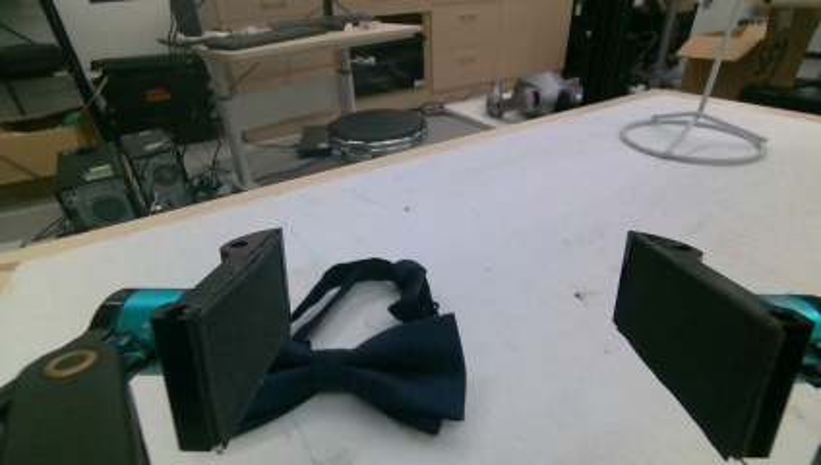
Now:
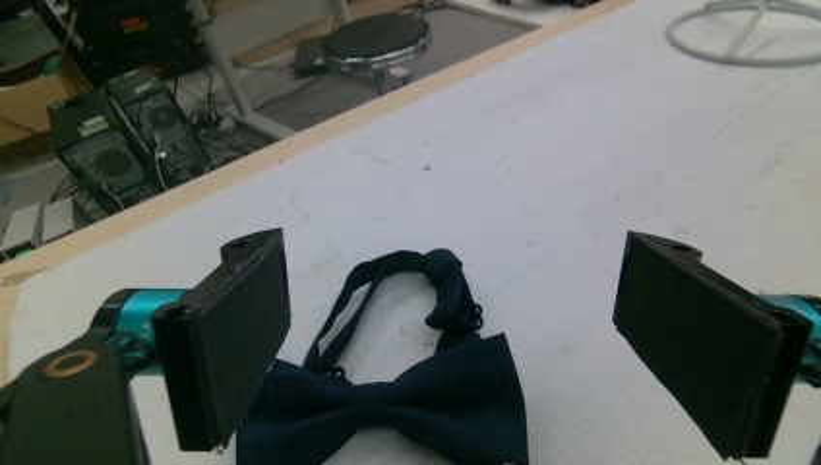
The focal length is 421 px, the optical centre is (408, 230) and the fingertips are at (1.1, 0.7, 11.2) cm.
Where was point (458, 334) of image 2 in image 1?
[415, 318]
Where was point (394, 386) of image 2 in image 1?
[352, 352]
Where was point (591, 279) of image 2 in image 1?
[537, 298]
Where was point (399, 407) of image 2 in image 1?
[356, 368]
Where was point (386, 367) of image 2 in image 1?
[348, 347]
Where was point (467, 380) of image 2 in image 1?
[418, 349]
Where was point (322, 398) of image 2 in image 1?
[288, 356]
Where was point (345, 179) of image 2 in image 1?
[334, 210]
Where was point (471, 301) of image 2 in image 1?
[430, 299]
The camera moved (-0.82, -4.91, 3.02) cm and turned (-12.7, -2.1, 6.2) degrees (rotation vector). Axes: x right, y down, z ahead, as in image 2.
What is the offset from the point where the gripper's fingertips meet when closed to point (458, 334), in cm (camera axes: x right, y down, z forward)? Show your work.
Same point in image 1: (415, 318)
Lens distortion: small
Without the rotation = (415, 318) rotated by (12.7, 2.1, -6.2) degrees = (434, 222)
Shift in y = 222 - 334 = -112 px
Pixels from centre = 222 - 230 = -8 px
Depth = (focal length × move down - pixels from centre × move ahead) / shift = (421 × (-4.91) - (-8) × 3.02) / (-112) = (-2067.11 - (-24.16)) / (-112) = -2042.95 / (-112) = 18.2 cm
Right of the camera = (x - centre x) × depth / focal length = (458 - 408) × 18.2 / 421 = 2.2 cm
Down from the camera = (y - centre y) × depth / focal length = (334 - 230) × 18.2 / 421 = 4.5 cm
From the fingertips = (right, down, depth) - fingertips = (2.2, 4.5, 18.2) - (1.1, 0.7, 11.2) = (1.1, 3.8, 7.0) cm
Would the fingertips close on that exact spot? no
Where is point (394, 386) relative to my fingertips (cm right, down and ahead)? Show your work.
Same point in image 1: (352, 352)
Lens distortion: small
Without the rotation = (352, 352) rotated by (12.7, 2.1, -6.2) degrees = (378, 260)
Shift in y = 260 - 386 = -126 px
Pixels from centre = 260 - 230 = 30 px
Depth = (focal length × move down - pixels from centre × move ahead) / shift = (421 × (-4.91) - 30 × 3.02) / (-126) = (-2067.11 - 90.6) / (-126) = -2157.71 / (-126) = 17.1 cm
Right of the camera = (x - centre x) × depth / focal length = (394 - 408) × 17.1 / 421 = -0.6 cm
Down from the camera = (y - centre y) × depth / focal length = (386 - 230) × 17.1 / 421 = 6.3 cm
From the fingertips = (right, down, depth) - fingertips = (-0.6, 6.3, 17.1) - (1.1, 0.7, 11.2) = (-1.7, 5.6, 5.9) cm
Would the fingertips close on that exact spot? no
